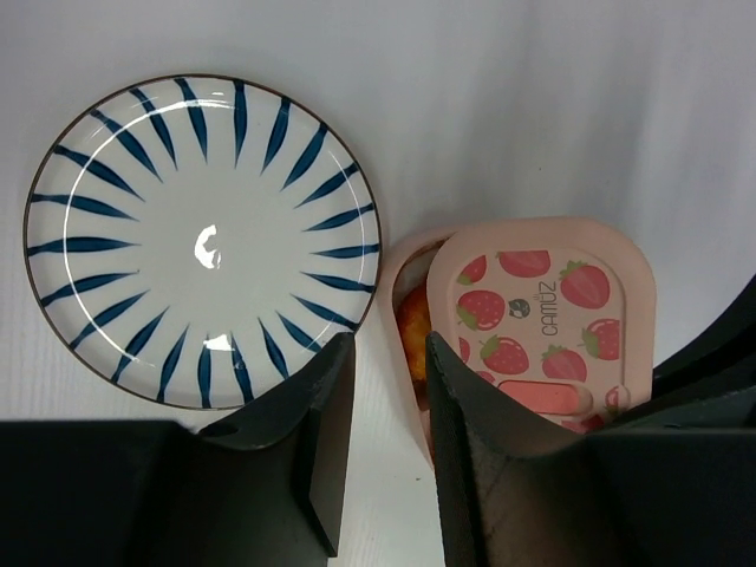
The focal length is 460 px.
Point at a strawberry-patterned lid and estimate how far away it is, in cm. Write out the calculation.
Pixel: (541, 301)
Edge pixels: (432, 324), (653, 324)
Span in pixels = 653 - 432 = 221 px
Physical span: about 9.8 cm
Distance from the camera = focal length * physical span / span in pixels = 460 * 9.8 / 221 = 20.4 cm
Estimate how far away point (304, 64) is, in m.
0.286
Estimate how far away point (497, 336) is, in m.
0.222
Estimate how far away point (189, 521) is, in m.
0.039
